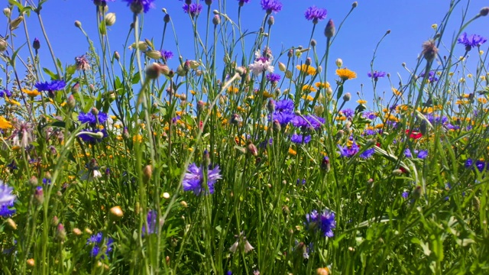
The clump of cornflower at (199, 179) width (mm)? 40 mm, roughly.
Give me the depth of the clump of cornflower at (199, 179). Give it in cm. The clump of cornflower at (199, 179) sits about 60.1 cm away.
